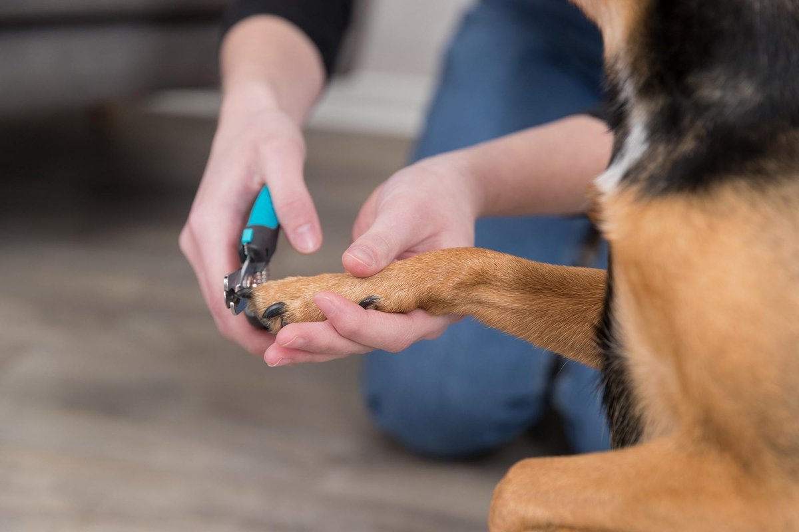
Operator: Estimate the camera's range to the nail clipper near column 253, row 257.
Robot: 796mm
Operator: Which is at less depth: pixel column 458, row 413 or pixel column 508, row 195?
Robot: pixel column 508, row 195
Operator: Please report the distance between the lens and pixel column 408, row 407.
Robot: 1062mm
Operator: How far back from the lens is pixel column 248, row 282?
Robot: 791mm
